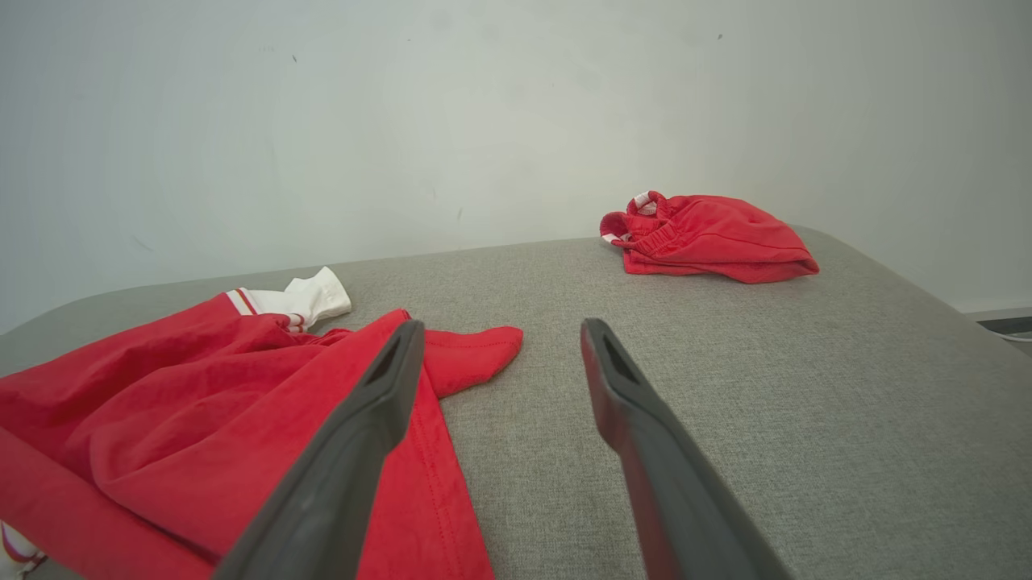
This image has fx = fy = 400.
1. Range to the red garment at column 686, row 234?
35.0 cm.
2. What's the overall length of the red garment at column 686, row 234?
18.0 cm.
